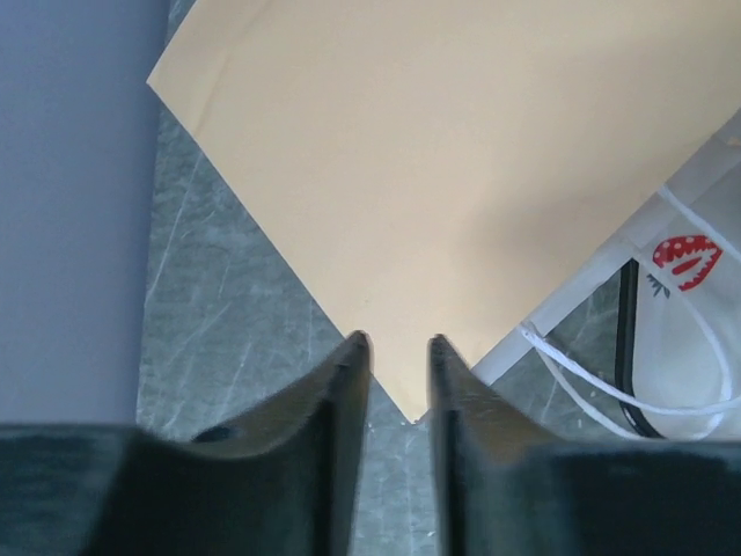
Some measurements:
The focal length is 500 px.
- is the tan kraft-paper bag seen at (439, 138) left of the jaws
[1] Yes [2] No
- [2]
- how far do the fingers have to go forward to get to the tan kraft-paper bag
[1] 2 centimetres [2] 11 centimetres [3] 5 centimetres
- [2]
